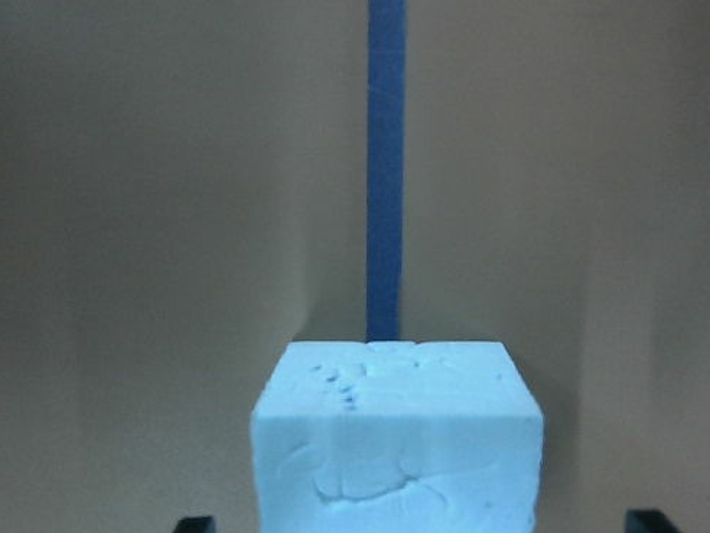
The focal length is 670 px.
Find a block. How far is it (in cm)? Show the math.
Pixel: (397, 451)
Endpoints: (256, 487), (537, 487)
Size in the image = 537 - 256 = 281 px
Real size ≈ 5.8 cm
Depth = focal length · real size / size in the image = 670 · 5.8 / 281 = 13.8 cm
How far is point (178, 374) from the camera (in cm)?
19.7
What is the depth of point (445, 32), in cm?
17.7
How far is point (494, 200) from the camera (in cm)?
18.4
